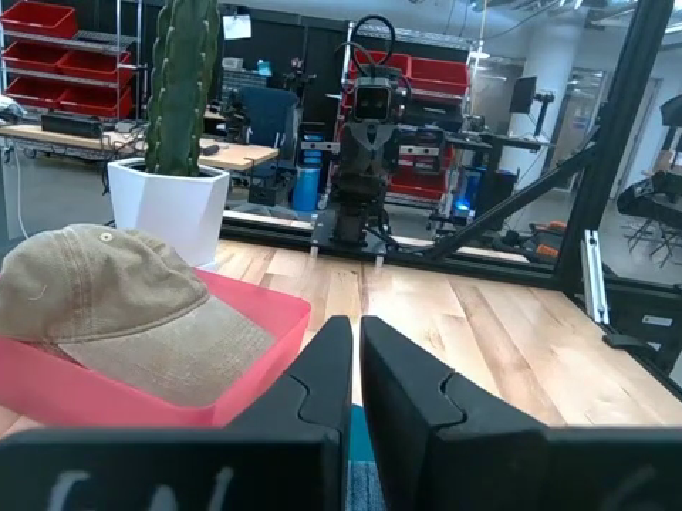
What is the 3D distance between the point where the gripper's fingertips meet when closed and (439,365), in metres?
0.033

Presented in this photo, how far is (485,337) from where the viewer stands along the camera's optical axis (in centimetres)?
58.1

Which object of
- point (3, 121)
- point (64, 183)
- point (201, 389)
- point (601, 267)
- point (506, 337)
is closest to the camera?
point (201, 389)

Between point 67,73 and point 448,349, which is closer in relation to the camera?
point 448,349

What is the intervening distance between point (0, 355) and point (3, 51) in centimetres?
638.2

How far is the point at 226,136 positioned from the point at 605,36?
3.929 meters

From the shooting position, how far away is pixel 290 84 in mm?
5105

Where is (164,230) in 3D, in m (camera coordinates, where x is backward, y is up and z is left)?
(-0.533, 0.029, 0.210)

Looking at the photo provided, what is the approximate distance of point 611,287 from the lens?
2.590 ft

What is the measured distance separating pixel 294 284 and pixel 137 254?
319 millimetres

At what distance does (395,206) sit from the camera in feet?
17.405

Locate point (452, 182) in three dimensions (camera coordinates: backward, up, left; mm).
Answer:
(-5051, 789, -1195)

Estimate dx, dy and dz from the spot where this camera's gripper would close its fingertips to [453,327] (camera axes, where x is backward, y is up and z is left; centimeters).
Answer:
(-48.4, -7.1, -13.9)

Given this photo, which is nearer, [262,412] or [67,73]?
[262,412]

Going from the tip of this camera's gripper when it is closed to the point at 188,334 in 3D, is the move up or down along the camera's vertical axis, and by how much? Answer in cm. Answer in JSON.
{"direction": "down", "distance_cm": 3.9}

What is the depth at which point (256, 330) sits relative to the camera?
39.1 centimetres

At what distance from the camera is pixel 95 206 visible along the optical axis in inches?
144.26

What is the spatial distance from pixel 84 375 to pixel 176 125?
33.6cm

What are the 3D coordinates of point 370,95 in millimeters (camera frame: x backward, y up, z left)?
(-599, 206, -37)

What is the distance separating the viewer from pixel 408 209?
17.414ft

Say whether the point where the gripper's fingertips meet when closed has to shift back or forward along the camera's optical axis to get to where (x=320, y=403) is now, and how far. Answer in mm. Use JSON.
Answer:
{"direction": "back", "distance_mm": 45}

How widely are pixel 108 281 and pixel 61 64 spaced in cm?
608.3

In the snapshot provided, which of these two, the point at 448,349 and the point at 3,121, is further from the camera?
the point at 3,121

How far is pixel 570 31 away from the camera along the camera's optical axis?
457.7 centimetres

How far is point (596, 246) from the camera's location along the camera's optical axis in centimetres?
74.5

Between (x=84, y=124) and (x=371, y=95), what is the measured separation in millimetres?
2053

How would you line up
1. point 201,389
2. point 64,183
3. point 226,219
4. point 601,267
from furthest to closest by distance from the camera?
point 64,183, point 226,219, point 601,267, point 201,389
